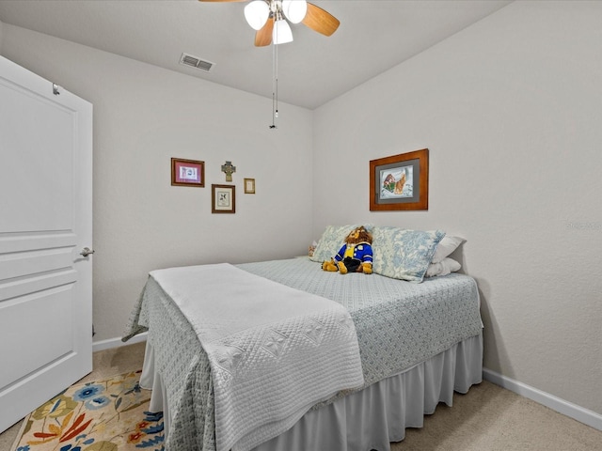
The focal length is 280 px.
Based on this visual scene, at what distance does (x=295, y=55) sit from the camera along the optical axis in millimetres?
2488

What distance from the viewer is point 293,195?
11.8ft

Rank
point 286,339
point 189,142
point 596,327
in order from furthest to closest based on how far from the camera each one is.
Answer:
point 189,142 > point 596,327 > point 286,339

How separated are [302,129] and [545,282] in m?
2.91

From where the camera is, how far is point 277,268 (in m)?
2.42

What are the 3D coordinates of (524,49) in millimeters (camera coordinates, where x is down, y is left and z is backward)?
(-1150, -1457, -1842)

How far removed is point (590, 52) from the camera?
1.59 meters

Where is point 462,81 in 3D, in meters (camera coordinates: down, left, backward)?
(-1.11, -1.24, -2.17)

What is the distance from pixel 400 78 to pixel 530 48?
1004mm

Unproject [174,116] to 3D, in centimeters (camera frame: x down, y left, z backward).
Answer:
(-108, 125, -279)

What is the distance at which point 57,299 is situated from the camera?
1.93 metres

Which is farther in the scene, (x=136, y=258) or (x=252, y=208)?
(x=252, y=208)

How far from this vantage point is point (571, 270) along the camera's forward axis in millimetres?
1663

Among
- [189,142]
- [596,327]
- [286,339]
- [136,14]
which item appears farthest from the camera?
[189,142]

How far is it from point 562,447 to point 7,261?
3186 mm

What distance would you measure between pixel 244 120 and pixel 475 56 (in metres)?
2.22

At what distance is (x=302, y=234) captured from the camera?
3.68 meters

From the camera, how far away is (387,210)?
277cm

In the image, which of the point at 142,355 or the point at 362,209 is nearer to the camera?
the point at 142,355

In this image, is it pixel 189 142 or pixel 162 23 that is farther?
pixel 189 142

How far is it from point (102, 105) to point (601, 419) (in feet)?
13.4

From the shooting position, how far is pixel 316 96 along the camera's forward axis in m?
3.32

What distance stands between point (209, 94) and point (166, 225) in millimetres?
1441
